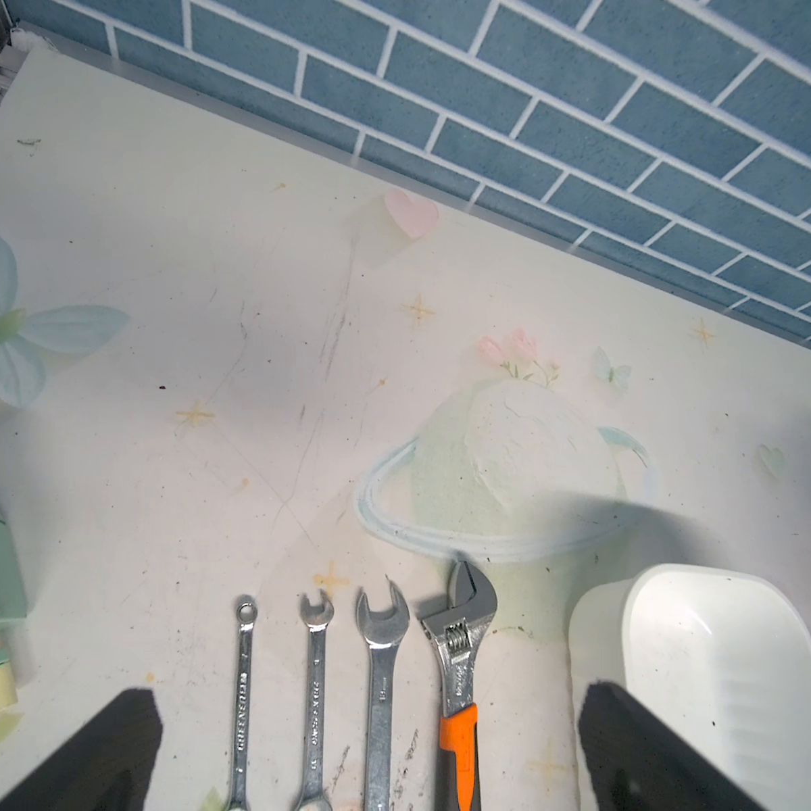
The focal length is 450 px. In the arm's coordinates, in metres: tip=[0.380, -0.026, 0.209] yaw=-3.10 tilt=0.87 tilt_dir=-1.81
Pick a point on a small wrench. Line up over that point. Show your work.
Small wrench: pixel (244, 609)
Spot straight below the gripper: (265, 639)
Offset right in the image ~ -0.013 m
Offset up in the image ~ 0.016 m
Image right, in the arm's axes = (cos(yaw), sin(yaw)) = (cos(-3.10), sin(-3.10)) = (-0.999, -0.042)
Image up, in the arm's axes = (-sin(yaw), cos(yaw)) = (0.042, -0.999)
Move = offset right * image right + offset up * image up = -0.013 * (-0.999, -0.042) + 0.016 * (0.042, -0.999) = (0.014, -0.015) m
Target = tip + move = (0.380, -0.026) + (0.014, -0.015) = (0.394, -0.041) m
Distance to move = sqrt(0.014**2 + (-0.015)**2) = 0.021 m
Lined up before the move (within 0.02 m)? 0.021 >= 0.02, so no
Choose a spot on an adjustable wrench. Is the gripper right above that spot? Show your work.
Adjustable wrench: pixel (457, 626)
Spot straight below the gripper: (265, 639)
Offset right in the image ~ 0.121 m
Offset up in the image ~ 0.006 m
Image right, in the arm's axes = (cos(yaw), sin(yaw)) = (cos(-3.10), sin(-3.10)) = (-0.999, -0.042)
Image up, in the arm's axes = (-sin(yaw), cos(yaw)) = (0.042, -0.999)
Move = offset right * image right + offset up * image up = 0.121 * (-0.999, -0.042) + 0.006 * (0.042, -0.999) = (-0.121, -0.011) m
Target = tip + move = (0.380, -0.026) + (-0.121, -0.011) = (0.259, -0.037) m
Distance to move = sqrt((-0.121)**2 + (-0.011)**2) = 0.121 m
Lined up (within 0.02 m)? 0.121 >= 0.02, so no
